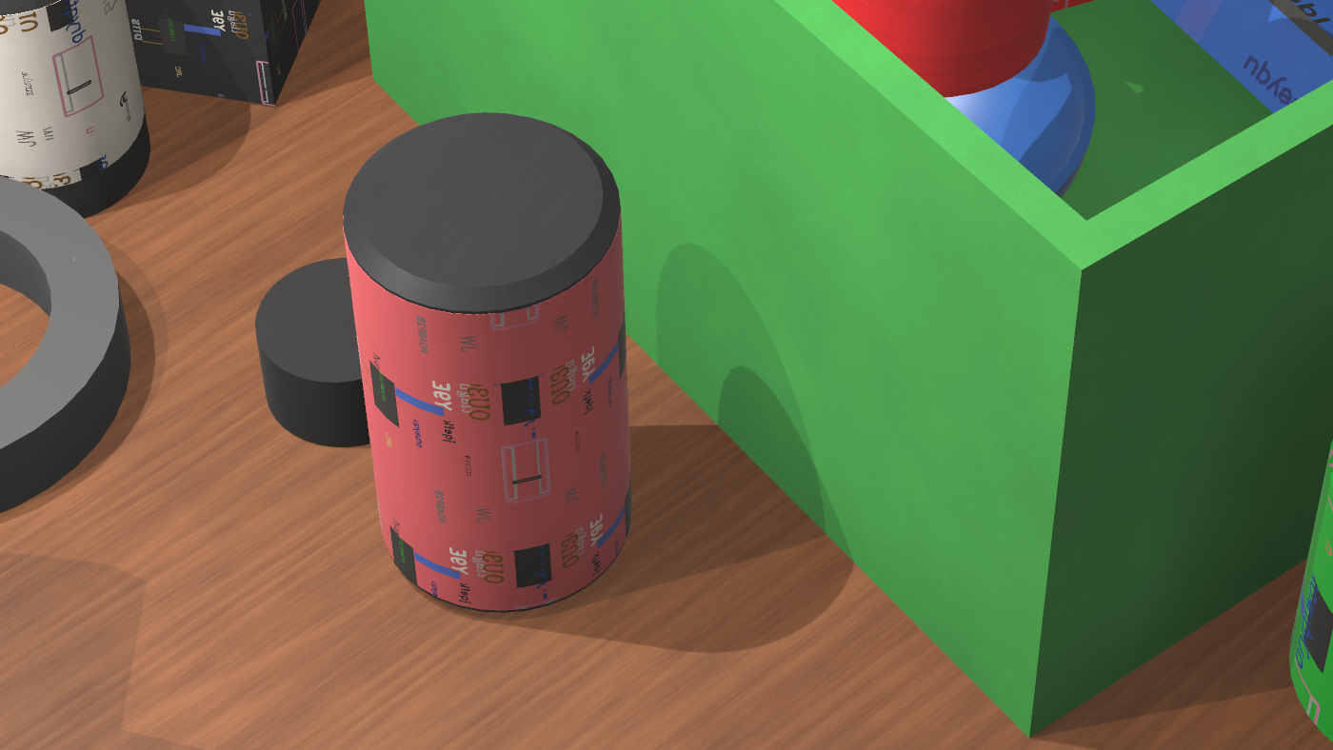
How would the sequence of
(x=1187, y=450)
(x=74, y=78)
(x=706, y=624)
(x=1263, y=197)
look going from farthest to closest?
(x=74, y=78), (x=706, y=624), (x=1187, y=450), (x=1263, y=197)

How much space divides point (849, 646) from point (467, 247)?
15.4cm

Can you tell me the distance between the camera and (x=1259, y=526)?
84.2 cm

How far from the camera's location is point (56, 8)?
2.962 ft

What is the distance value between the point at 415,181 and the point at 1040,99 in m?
0.230

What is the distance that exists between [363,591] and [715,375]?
0.360ft

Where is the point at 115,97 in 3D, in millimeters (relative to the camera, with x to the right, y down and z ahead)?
(-155, -78, 941)

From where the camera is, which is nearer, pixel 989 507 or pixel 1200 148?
pixel 989 507

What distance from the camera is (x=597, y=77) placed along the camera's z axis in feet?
2.838

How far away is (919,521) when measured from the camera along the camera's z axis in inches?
32.66

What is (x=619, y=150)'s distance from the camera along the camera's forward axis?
0.875 metres

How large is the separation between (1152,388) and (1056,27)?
21.0cm

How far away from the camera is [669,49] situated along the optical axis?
823 millimetres

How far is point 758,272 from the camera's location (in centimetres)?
84.0

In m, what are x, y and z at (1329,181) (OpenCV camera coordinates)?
(0.149, -0.043, 0.751)

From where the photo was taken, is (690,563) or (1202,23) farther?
(1202,23)

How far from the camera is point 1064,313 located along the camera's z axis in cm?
72.2

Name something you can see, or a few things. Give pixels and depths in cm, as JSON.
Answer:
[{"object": "can", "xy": [493, 358], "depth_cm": 78.6}]
